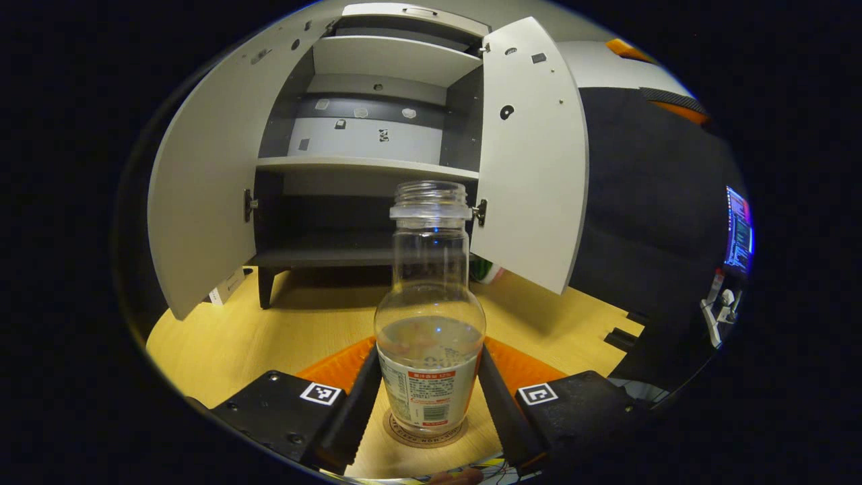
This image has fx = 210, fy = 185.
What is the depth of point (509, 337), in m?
0.372
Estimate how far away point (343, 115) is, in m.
0.503
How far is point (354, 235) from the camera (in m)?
0.561
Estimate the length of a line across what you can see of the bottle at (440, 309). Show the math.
Actual span ≈ 5.9 cm
Opposite edges: (376, 309), (483, 309)
Apparent span = 483 − 376 = 107 px
